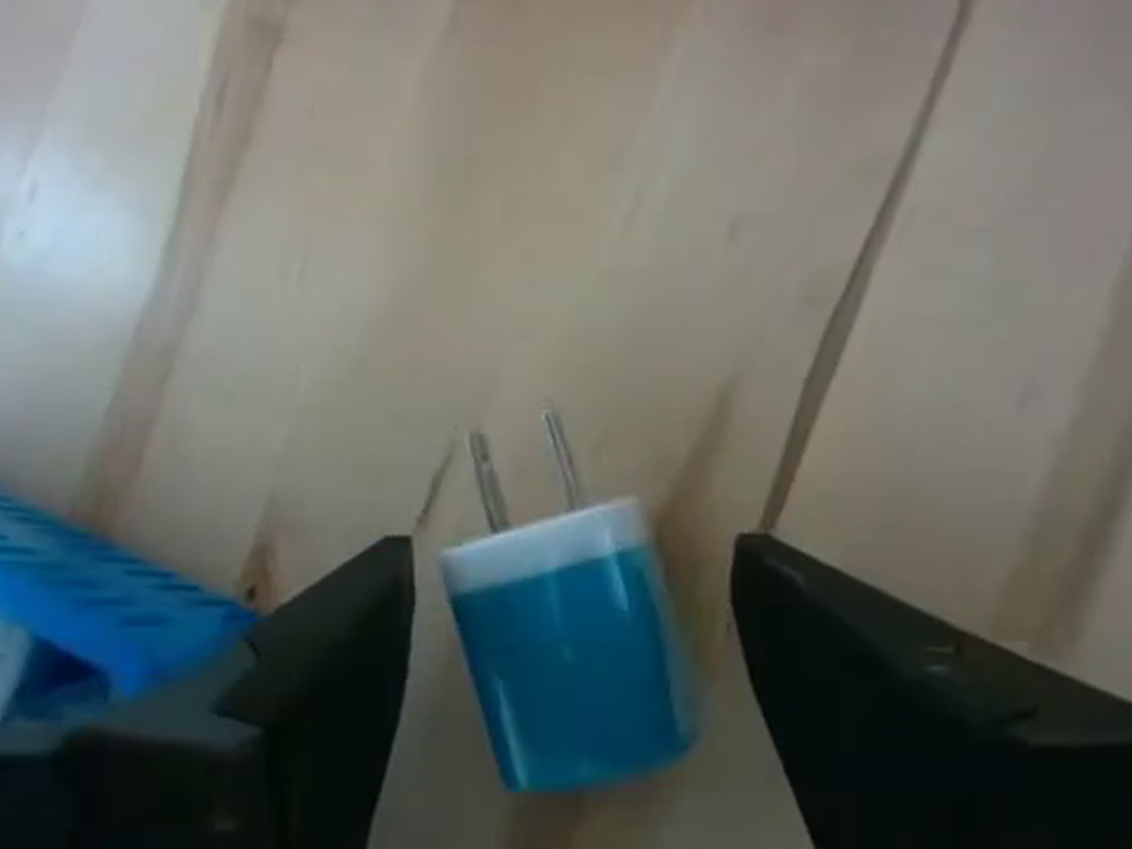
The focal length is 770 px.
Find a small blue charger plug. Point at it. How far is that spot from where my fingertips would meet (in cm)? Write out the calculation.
Where the fingertips would meet: pixel (577, 564), depth ~ 11.0 cm
Small blue charger plug: pixel (569, 649), depth ~ 9.9 cm
Forward = object depth - fingertip depth = 9.9 - 11.0 = -1.1 cm
Right of the fingertips ~ -0.2 cm
Down from the fingertips ~ 0.9 cm
Total distance = sqrt(forward**2 + right**2 + down**2) = sqrt((-1.1)**2 + (-0.2)**2 + 0.9**2) = 1.4 cm
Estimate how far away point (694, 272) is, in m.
0.128
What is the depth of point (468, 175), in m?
0.141
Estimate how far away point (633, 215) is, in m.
0.132
